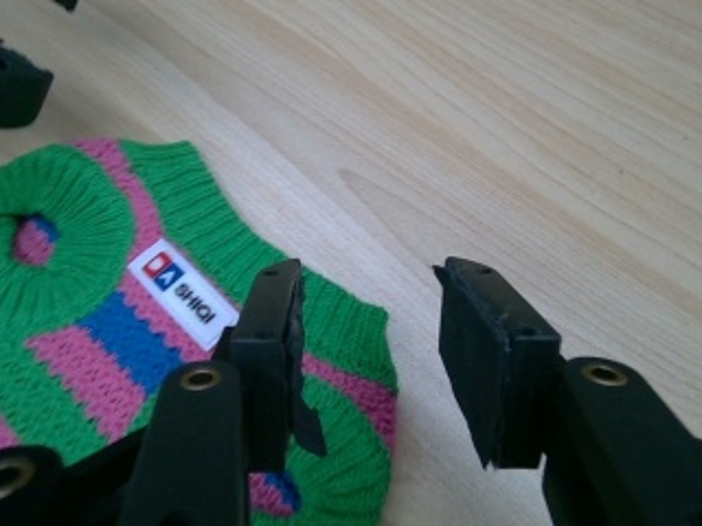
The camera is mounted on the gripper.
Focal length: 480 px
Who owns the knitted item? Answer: I can't tell from the photo who owns it.
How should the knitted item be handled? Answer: Grip the knit gently so the gripper doesn't snag or stretch its yarn.
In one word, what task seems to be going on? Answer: Folding
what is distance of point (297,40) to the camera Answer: 7.9 inches
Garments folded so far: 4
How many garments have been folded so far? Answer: 4 garments
